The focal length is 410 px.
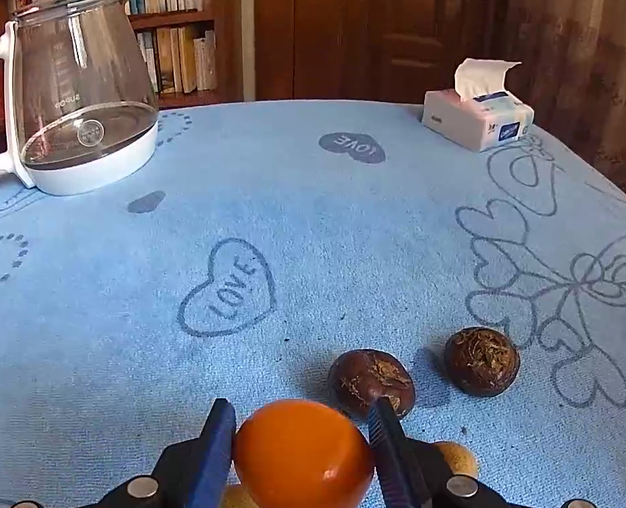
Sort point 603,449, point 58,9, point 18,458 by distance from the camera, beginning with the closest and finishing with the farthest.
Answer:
1. point 18,458
2. point 603,449
3. point 58,9

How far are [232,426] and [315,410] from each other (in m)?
0.03

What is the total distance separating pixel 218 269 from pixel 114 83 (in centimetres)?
21.6

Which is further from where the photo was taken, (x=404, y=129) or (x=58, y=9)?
(x=404, y=129)

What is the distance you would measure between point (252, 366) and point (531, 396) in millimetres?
153

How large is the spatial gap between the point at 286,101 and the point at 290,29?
0.88 metres

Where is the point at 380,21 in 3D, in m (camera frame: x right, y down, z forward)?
(0.219, -0.762, 1.174)

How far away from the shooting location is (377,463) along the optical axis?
10.1cm

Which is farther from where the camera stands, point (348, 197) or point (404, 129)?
point (404, 129)

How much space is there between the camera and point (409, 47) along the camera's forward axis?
3.990 ft

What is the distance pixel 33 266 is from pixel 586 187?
1.787 ft

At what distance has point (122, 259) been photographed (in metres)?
0.26

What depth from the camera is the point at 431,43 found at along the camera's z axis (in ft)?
3.93

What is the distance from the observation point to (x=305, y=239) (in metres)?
0.28

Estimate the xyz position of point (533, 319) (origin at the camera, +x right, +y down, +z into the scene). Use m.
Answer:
(0.143, 0.039, 0.236)

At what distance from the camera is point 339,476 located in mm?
92

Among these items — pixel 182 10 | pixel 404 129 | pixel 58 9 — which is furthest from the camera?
pixel 182 10

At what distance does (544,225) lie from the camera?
1.061ft

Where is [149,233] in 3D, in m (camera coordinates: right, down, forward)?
(-0.118, -0.017, 0.281)

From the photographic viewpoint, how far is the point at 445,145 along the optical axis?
17.16 inches

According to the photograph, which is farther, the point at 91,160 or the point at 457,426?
the point at 91,160

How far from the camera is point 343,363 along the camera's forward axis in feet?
0.58

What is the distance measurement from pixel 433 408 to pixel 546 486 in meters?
0.07
